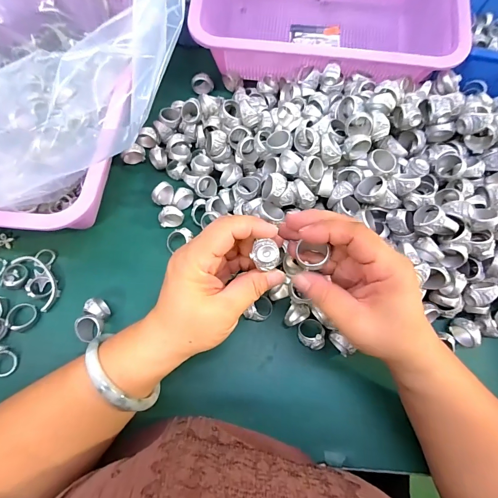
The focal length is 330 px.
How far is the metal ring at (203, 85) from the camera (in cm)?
41.3
